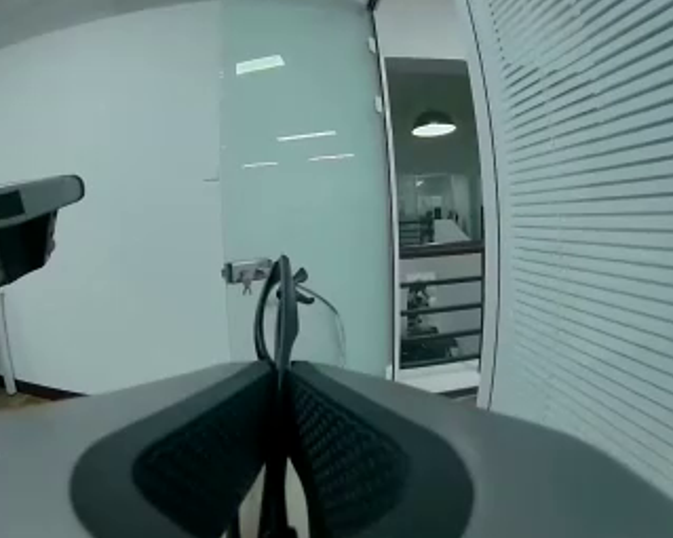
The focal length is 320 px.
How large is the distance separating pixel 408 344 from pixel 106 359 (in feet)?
6.286

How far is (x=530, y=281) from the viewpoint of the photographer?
642mm

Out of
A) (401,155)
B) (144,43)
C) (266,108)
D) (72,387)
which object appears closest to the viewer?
(266,108)

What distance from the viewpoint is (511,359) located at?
2.360 feet

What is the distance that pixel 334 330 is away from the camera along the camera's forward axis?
1.461 metres

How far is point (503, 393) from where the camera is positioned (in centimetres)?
74.7

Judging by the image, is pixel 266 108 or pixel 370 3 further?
pixel 370 3

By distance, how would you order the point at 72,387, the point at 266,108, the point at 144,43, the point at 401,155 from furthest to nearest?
the point at 401,155, the point at 72,387, the point at 144,43, the point at 266,108

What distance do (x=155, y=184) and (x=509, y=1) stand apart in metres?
1.700

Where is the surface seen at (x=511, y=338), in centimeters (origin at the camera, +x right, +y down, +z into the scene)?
(40.2, 16.8, 71.5)

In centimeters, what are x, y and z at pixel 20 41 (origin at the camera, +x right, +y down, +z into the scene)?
(-217.8, -150.5, 117.2)

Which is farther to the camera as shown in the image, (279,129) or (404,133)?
(404,133)

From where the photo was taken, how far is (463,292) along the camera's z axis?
2.137 m

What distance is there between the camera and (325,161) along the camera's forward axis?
1316 mm

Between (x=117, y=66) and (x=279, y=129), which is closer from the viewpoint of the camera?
(x=279, y=129)

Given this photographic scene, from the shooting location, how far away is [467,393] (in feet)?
6.806

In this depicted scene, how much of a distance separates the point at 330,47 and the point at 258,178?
0.774m

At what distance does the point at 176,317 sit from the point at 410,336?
1.461 m

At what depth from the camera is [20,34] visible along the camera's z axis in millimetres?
1162

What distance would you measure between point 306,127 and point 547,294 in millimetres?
1045

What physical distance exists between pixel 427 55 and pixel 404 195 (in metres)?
1.045

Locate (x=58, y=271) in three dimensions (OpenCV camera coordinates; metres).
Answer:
(-1.656, 0.084, 1.497)

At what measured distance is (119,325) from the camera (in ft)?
5.269
